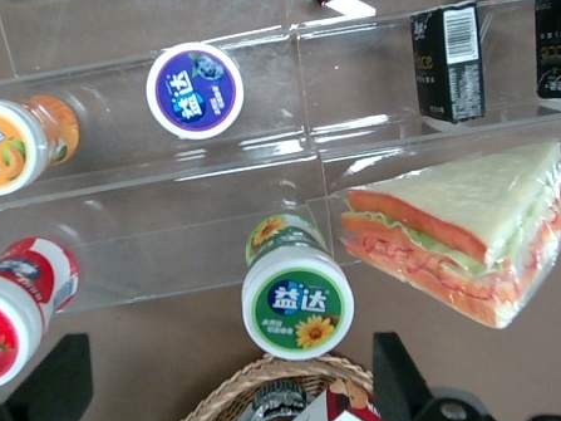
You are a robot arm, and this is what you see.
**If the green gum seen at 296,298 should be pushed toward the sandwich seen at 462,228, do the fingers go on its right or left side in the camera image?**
Left.

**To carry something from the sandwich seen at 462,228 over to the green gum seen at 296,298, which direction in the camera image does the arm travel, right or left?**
Left.

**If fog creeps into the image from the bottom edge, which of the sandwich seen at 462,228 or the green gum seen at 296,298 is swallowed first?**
The green gum.

